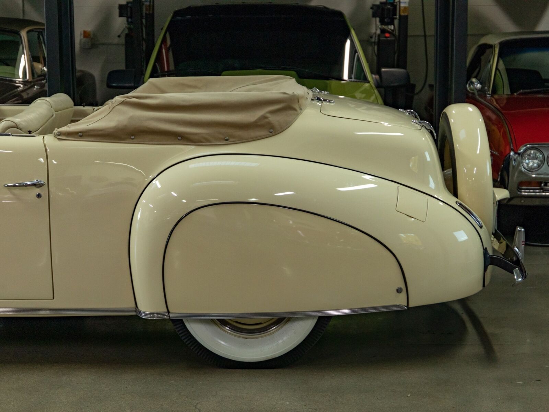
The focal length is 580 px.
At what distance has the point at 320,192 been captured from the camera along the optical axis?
7.35 ft

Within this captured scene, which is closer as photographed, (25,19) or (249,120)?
(249,120)

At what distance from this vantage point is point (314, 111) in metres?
2.59

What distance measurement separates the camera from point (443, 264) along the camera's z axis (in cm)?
229

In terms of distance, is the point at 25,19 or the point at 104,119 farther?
the point at 25,19

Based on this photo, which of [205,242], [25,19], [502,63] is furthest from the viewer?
[25,19]

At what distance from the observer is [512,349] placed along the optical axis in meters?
2.74

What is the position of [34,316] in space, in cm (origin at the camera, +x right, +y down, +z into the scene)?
(-110, 51, 267)

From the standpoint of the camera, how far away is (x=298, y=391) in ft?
7.73

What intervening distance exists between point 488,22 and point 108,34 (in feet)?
19.4

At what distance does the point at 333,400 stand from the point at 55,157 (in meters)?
1.46

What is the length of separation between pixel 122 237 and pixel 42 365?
2.59ft

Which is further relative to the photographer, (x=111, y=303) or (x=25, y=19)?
(x=25, y=19)

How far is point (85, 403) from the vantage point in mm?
2275

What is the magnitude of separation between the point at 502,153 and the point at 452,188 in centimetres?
163

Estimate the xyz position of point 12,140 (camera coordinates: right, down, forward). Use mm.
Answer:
(-1062, -265, 2355)

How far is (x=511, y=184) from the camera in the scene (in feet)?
13.4

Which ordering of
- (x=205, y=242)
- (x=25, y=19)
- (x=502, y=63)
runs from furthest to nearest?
(x=25, y=19) → (x=502, y=63) → (x=205, y=242)

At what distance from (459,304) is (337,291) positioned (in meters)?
1.31

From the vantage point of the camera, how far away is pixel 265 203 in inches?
87.7

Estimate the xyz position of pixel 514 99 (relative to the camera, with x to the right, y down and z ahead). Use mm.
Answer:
(1949, -861, 4707)

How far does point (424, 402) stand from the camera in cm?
226

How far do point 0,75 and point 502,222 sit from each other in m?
4.97
